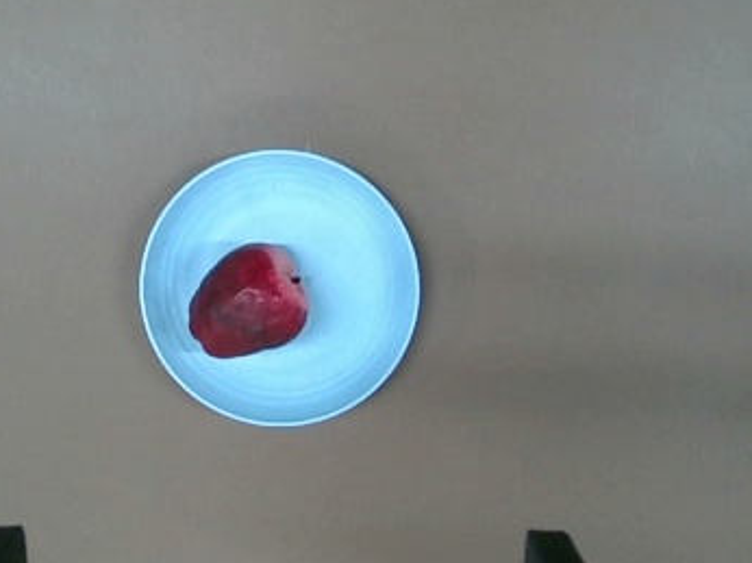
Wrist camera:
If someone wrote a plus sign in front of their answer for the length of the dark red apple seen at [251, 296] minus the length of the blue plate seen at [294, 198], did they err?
yes
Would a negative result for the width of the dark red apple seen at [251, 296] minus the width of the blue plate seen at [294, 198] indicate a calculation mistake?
no
